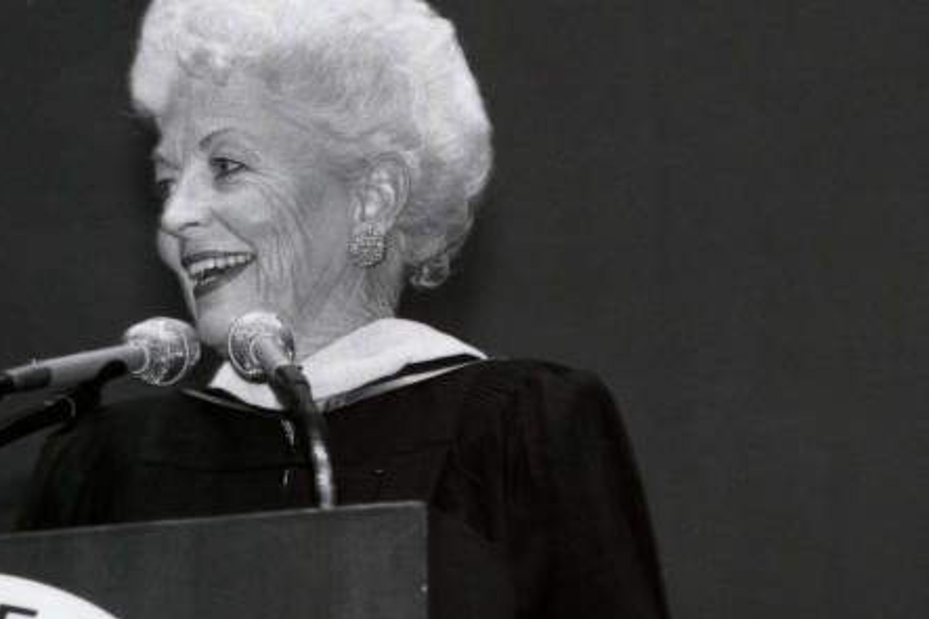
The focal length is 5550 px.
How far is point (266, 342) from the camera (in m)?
4.098
